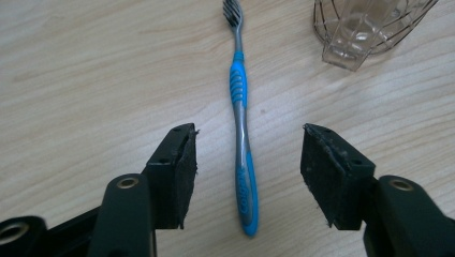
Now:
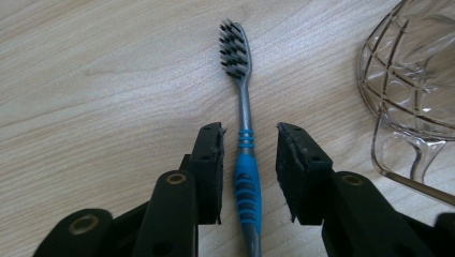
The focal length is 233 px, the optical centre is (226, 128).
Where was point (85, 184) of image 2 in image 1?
[128, 93]
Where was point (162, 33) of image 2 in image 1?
[188, 11]
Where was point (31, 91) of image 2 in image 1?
[103, 43]
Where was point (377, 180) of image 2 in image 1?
[332, 83]
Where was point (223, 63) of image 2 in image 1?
[225, 22]
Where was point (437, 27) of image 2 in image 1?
out of view
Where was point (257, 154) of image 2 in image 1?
[246, 70]
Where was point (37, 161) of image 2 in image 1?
[99, 80]
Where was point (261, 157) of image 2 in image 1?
[249, 72]
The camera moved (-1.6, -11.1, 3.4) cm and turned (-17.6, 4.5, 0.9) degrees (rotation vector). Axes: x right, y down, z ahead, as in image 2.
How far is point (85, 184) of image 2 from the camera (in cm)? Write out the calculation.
In image 1: (128, 93)
Lens distortion: small
With the camera's turn undone = (128, 93) rotated by (17.6, -4.5, -0.9) degrees = (93, 12)
Disparity in y = 12 − 184 = -172 px
Pixels from centre = 12 − 128 = -116 px
Depth = (focal length × move down − pixels from centre × move ahead) ÷ disparity = (233 × (-11.1) − (-116) × 3.4) ÷ (-172) = (-2586.3 − (-394.4)) ÷ (-172) = -2191.9 ÷ (-172) = 12.7 cm
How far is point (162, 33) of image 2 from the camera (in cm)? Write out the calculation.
In image 1: (188, 11)
Lens distortion: small
With the camera's turn undone = (188, 11) rotated by (17.6, -4.5, -0.9) degrees = (154, -102)
Disparity in y = -102 − 33 = -135 px
Pixels from centre = -102 − 128 = -230 px
Depth = (focal length × move down − pixels from centre × move ahead) ÷ disparity = (233 × (-11.1) − (-230) × 3.4) ÷ (-135) = (-2586.3 − (-782)) ÷ (-135) = -1804.3 ÷ (-135) = 13.4 cm
